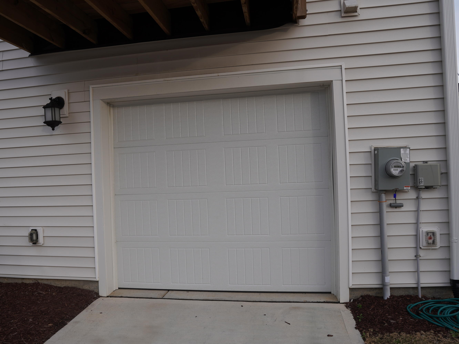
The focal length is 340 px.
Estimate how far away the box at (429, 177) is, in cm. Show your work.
Opposite edges: (414, 176), (440, 176)
Physical span ≈ 23.4 cm
Apparent span = 440 - 414 = 26 px
Depth = focal length × physical span / apparent span = 340 × 23.4 / 26 = 306.0 cm
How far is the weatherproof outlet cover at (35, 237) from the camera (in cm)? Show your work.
Opposite edges: (35, 227), (35, 245)
Physical span ≈ 20.2 cm
Apparent span = 245 - 227 = 18 px
Depth = focal length × physical span / apparent span = 340 × 20.2 / 18 = 381.6 cm
